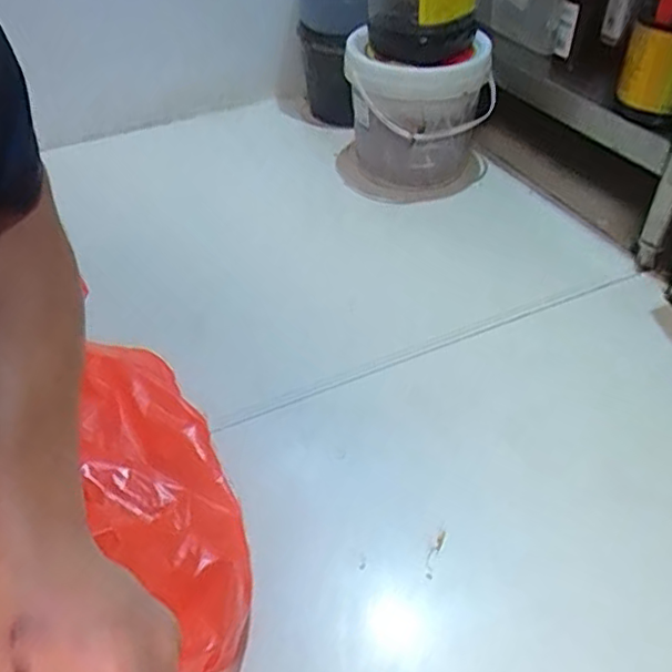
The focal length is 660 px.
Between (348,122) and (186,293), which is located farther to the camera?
(186,293)

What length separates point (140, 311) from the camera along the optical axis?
1.428 metres

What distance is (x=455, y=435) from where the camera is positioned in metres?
0.762

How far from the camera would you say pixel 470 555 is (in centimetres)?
64.4

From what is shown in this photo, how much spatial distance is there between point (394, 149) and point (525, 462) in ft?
2.044

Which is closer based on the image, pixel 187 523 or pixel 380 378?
pixel 187 523

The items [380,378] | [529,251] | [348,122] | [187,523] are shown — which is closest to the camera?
[187,523]

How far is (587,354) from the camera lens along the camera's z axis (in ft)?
2.775

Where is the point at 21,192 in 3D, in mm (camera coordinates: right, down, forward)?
(-177, -81, 374)

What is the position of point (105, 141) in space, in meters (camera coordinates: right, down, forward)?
(-0.496, -0.420, 1.433)

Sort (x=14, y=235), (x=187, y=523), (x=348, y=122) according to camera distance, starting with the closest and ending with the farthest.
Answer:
(x=14, y=235), (x=187, y=523), (x=348, y=122)

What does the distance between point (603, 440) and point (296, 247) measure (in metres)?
0.791

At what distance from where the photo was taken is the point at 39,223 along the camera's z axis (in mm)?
392

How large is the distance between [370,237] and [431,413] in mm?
555

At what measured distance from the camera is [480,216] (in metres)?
1.108

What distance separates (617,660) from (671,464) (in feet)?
0.714

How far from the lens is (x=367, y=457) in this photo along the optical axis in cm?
74.9

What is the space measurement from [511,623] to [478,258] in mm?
657

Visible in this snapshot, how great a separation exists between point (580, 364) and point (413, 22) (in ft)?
1.834

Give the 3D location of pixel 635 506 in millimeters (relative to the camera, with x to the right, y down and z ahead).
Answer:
(295, 168, 654)

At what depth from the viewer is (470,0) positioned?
110.1cm

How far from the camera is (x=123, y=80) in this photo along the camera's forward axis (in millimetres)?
1425

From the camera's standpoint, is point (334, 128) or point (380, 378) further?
point (334, 128)
